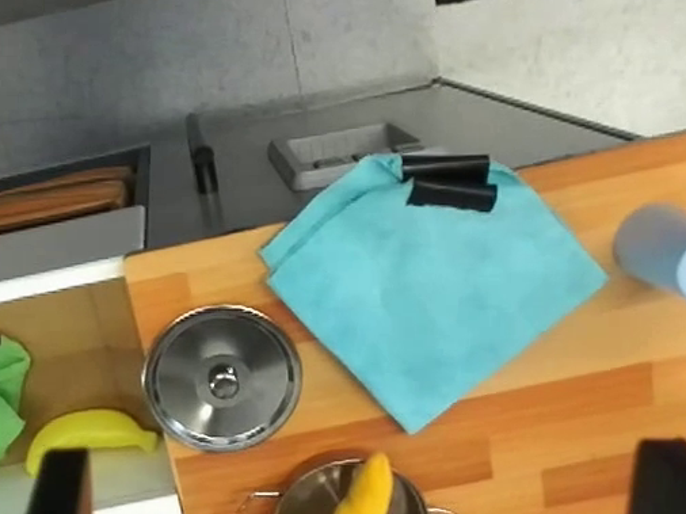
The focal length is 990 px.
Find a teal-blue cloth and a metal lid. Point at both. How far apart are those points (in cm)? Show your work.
Teal-blue cloth: pixel (422, 286), depth ≈ 60.2 cm
Metal lid: pixel (224, 358), depth ≈ 61.9 cm
Gap across the image ≈ 12.7 cm
Depth gap = 61.9 − 60.2 = 1.7 cm
Distance = √(gap across the image² + depth gap²) = √(12.7² + 1.7²) = 12.8 cm
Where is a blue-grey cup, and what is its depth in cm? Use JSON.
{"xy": [675, 252], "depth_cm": 55.8}
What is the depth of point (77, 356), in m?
0.711
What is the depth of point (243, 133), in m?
1.046
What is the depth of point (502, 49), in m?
1.107
